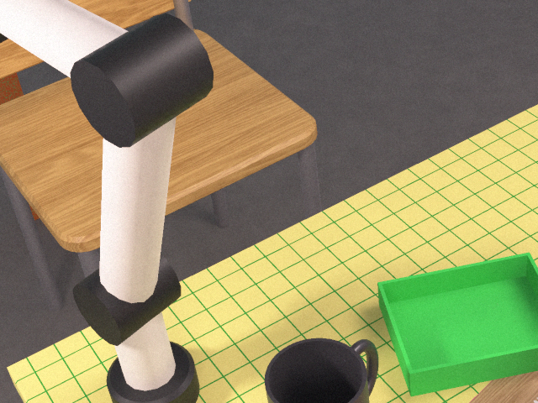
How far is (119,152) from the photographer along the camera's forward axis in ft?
2.18

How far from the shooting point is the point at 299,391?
2.786ft

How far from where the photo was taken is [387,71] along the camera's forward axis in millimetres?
2524

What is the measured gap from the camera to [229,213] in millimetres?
2185

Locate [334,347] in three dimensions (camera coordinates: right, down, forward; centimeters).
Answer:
(5.2, 11.4, 81.5)

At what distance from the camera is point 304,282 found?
1.01 metres

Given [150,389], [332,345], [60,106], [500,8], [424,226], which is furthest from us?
[500,8]

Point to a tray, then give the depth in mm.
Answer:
(464, 323), 946 mm

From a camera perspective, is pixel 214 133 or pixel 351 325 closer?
pixel 351 325

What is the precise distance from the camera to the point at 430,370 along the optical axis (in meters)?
0.88

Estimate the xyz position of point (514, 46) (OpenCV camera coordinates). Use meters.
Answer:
(0.599, -0.379, 2.544)

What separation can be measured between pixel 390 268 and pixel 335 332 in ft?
0.32

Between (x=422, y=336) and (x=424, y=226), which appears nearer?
(x=422, y=336)

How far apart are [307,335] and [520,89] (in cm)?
158.9

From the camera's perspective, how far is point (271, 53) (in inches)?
104.34

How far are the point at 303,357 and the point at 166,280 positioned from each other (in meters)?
0.12

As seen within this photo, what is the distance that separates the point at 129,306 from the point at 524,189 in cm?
47.2

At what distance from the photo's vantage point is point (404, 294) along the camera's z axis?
3.188ft
